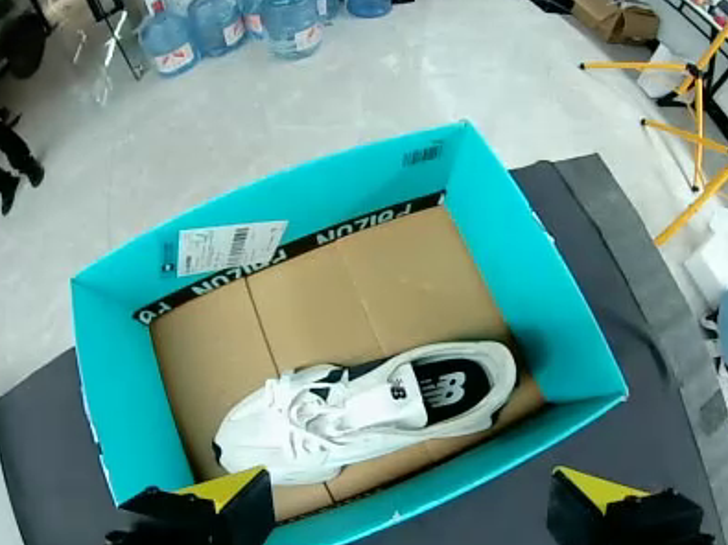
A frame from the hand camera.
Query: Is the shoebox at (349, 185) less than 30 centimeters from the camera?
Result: nope
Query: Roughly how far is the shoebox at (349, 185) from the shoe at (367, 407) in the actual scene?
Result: 206 millimeters
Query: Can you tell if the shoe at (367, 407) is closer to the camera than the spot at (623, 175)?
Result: yep
